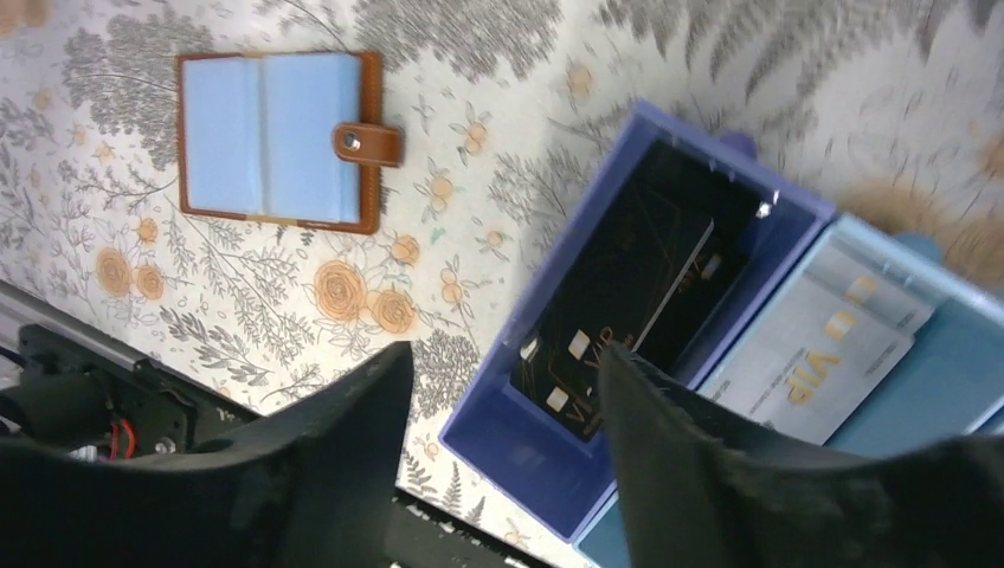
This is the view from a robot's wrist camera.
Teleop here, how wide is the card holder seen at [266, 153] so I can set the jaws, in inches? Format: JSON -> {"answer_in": 3.9}
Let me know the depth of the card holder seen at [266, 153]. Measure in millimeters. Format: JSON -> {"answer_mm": 312}
